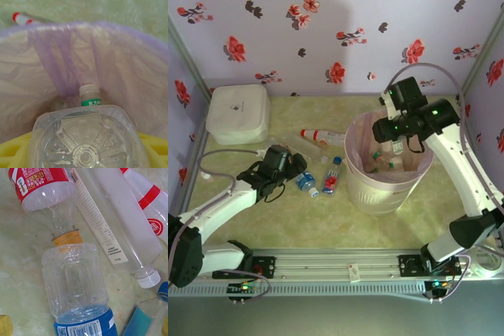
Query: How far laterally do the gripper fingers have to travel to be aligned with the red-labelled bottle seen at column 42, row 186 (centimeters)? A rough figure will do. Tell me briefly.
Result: 4 cm left, more or less.
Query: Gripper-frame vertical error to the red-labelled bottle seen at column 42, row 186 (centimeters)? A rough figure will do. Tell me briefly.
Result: Just 6 cm up.
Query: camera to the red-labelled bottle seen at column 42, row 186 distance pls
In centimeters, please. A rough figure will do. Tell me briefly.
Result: It's 14 cm away.
